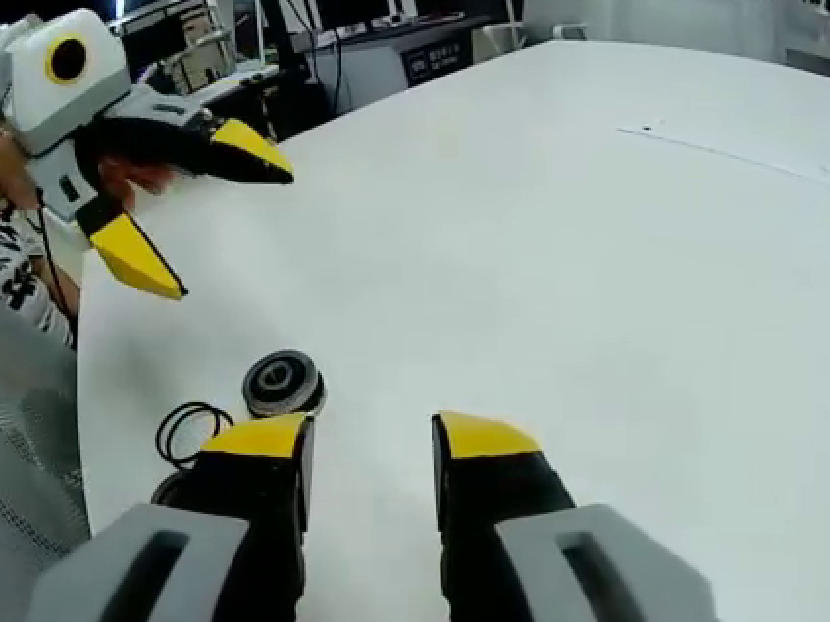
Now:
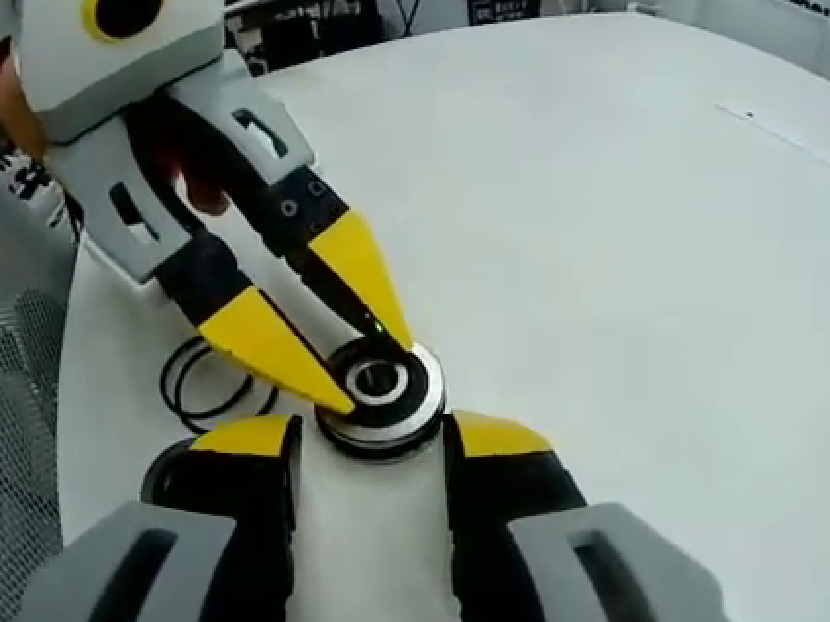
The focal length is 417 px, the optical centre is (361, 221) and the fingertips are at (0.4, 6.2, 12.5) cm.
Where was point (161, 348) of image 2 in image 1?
[158, 412]
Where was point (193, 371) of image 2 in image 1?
[180, 430]
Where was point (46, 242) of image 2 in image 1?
[42, 346]
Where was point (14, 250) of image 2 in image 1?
[20, 355]
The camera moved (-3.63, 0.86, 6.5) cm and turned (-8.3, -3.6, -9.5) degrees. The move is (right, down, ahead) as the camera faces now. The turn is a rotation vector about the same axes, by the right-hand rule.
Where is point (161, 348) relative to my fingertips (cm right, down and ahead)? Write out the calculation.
Same point in image 1: (158, 412)
Lens distortion: too large to triangulate
Depth by eye ≈ 16.8 cm
Right of the camera ≈ -9.1 cm
Down from the camera ≈ 5.7 cm
From the fingertips = (right, down, depth) - fingertips = (-9.1, 5.7, 16.8) - (0.4, 6.2, 12.5) = (-9.5, -0.5, 4.3) cm
Would closing now pinch that exact spot? no
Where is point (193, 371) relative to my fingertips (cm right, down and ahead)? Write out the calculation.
Same point in image 1: (180, 430)
Lens distortion: too large to triangulate
Depth by eye ≈ 15.6 cm
Right of the camera ≈ -7.0 cm
Down from the camera ≈ 6.3 cm
From the fingertips = (right, down, depth) - fingertips = (-7.0, 6.3, 15.6) - (0.4, 6.2, 12.5) = (-7.4, 0.1, 3.1) cm
Would closing now pinch that exact spot? no
